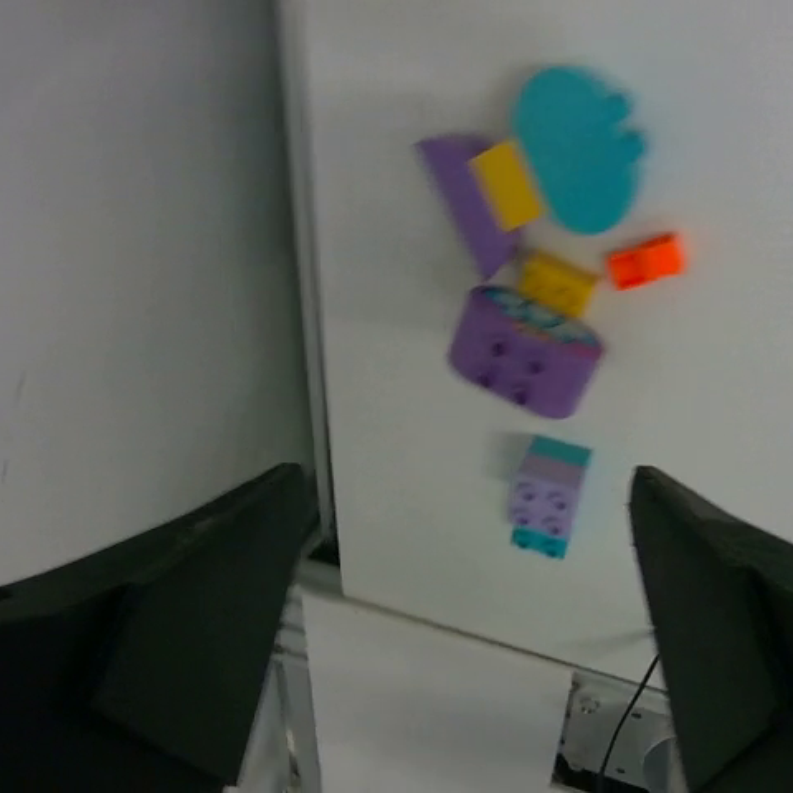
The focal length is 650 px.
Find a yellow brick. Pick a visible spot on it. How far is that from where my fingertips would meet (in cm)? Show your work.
Where the fingertips would meet: at (464, 476), depth ≈ 14.9 cm
Yellow brick: at (509, 190), depth ≈ 26.0 cm
Forward = object depth - fingertip depth = 26.0 - 14.9 = 11.1 cm
Right of the fingertips ≈ 1.4 cm
Down from the fingertips ≈ -10.3 cm
Total distance = sqrt(forward^2 + right^2 + down^2) = sqrt(11.1^2 + 1.4^2 + (-10.3)^2) = 15.2 cm
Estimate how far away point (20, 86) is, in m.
0.26
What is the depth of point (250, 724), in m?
0.12
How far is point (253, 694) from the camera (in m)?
0.12
